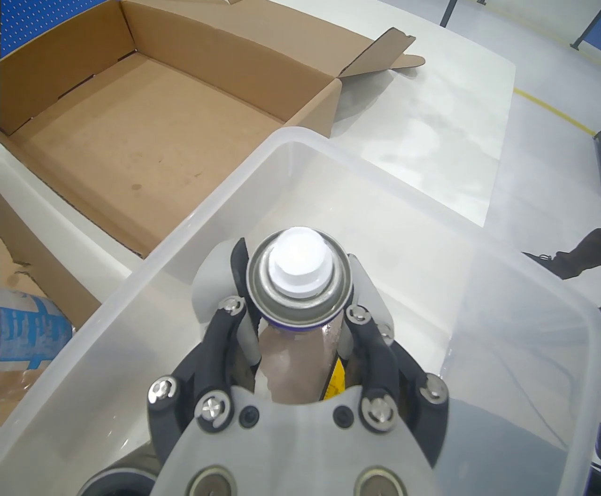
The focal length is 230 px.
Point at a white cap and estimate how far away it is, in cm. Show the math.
Location: (299, 264)
Edge pixels: (287, 295), (315, 231)
Apparent span = sqrt((315 - 287)^2 + (295 - 231)^2) = 70 px
Actual span: about 3.0 cm
Depth = focal length * actual span / apparent span = 230 * 3.0 / 70 = 9.9 cm
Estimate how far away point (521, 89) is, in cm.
171.8
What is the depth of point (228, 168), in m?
0.227
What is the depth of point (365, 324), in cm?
8.8
